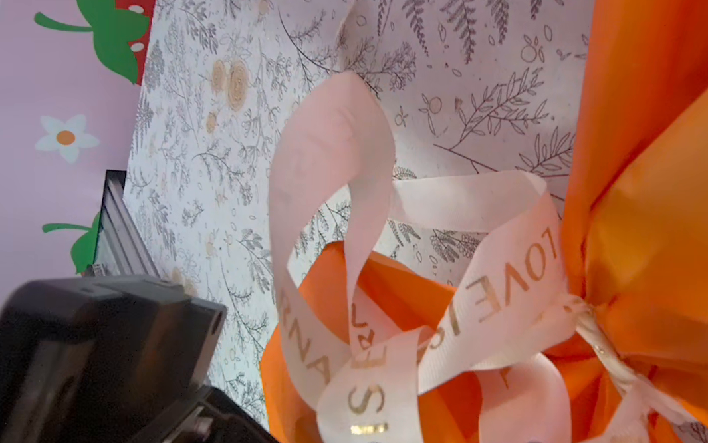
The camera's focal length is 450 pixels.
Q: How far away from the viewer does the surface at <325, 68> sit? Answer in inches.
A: 11.9 in
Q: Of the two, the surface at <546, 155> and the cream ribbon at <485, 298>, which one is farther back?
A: the surface at <546, 155>
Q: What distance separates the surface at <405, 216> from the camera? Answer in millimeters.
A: 239 mm
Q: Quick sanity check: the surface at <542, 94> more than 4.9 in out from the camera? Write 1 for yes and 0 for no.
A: 1
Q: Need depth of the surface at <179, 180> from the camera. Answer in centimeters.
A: 50.8 cm
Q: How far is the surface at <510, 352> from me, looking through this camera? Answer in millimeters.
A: 107 mm
